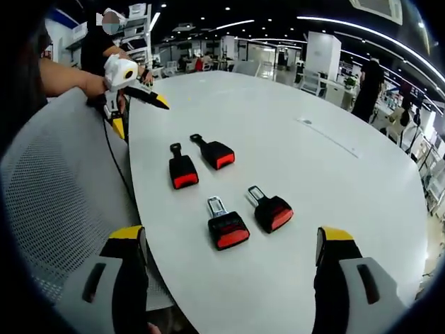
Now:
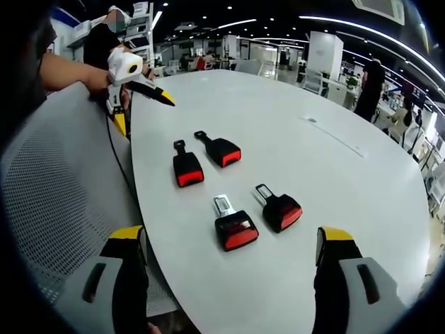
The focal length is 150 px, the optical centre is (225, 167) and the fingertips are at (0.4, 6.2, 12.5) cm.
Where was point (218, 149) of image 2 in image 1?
[212, 152]
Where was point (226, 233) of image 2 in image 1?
[219, 233]
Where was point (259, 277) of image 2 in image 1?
[252, 276]
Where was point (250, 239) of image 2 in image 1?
[241, 239]
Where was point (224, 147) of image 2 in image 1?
[218, 149]
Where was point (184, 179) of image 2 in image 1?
[179, 181]
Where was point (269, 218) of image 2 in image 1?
[261, 218]
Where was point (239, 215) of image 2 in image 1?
[231, 216]
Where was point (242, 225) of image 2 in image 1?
[234, 226]
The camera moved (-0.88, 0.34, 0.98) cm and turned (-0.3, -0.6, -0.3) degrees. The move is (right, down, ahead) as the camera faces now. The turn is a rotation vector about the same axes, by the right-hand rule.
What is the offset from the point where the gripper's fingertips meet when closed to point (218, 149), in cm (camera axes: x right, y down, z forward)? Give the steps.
In image 1: (212, 152)
Lens distortion: small
Without the rotation = (212, 152) rotated by (0.3, 0.6, 0.3) degrees = (214, 151)
Disparity in x = 214 - 218 = -4 px, too small to triangulate
Depth ≈ 31.1 cm
Right of the camera = (x - centre x) × depth / focal length = (218 - 225) × 31.1 / 150 = -1.5 cm
Down from the camera = (y - centre y) × depth / focal length = (149 - 167) × 31.1 / 150 = -3.7 cm
From the fingertips = (right, down, depth) - fingertips = (-1.5, -3.7, 31.1) - (0.4, 6.2, 12.5) = (-1.9, -9.9, 18.6) cm
Between the fingers? no
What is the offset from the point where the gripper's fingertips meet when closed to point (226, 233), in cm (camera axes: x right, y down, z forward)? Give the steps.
In image 1: (219, 233)
Lens distortion: small
Without the rotation = (219, 233) rotated by (0.3, 0.6, 0.3) degrees = (220, 232)
Disparity in x = 220 - 226 = -6 px, too small to triangulate
Depth ≈ 18.3 cm
Right of the camera ≈ 0.1 cm
Down from the camera ≈ 8.6 cm
From the fingertips = (right, down, depth) - fingertips = (0.1, 8.6, 18.3) - (0.4, 6.2, 12.5) = (-0.3, 2.4, 5.8) cm
Between the fingers? no
